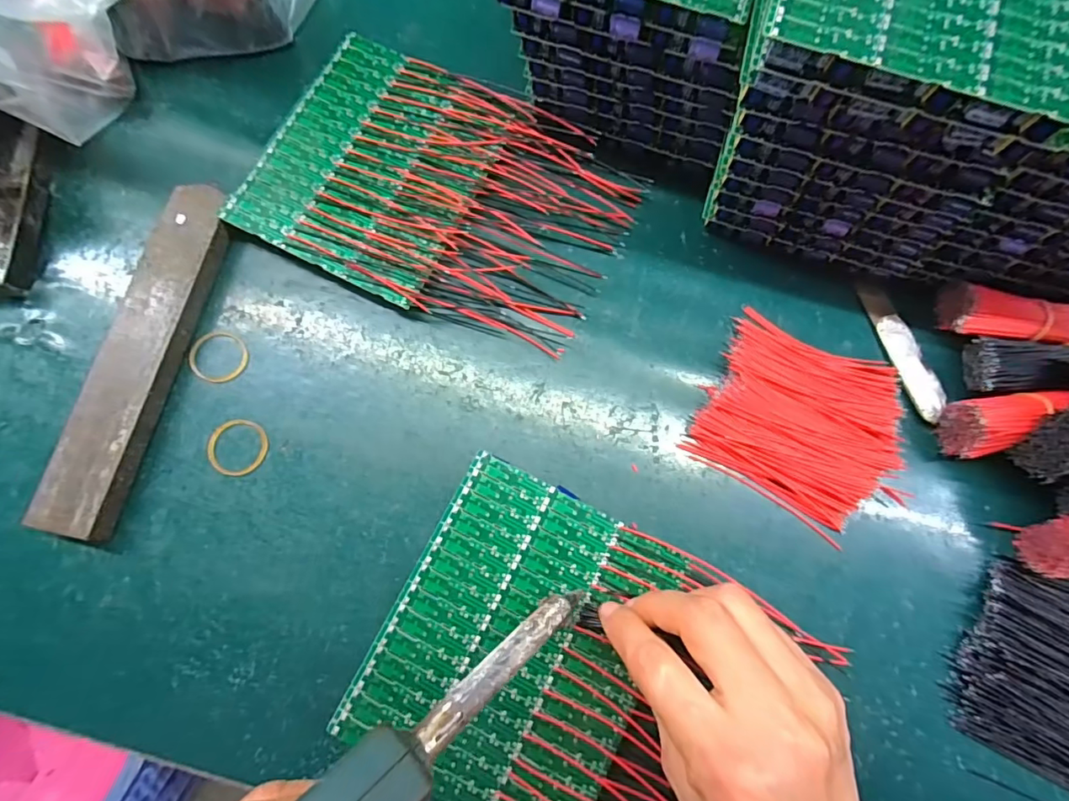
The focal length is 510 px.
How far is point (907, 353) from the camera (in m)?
0.298
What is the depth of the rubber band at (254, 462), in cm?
27.8
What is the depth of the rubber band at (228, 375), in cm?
29.1
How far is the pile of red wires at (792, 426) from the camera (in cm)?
28.8
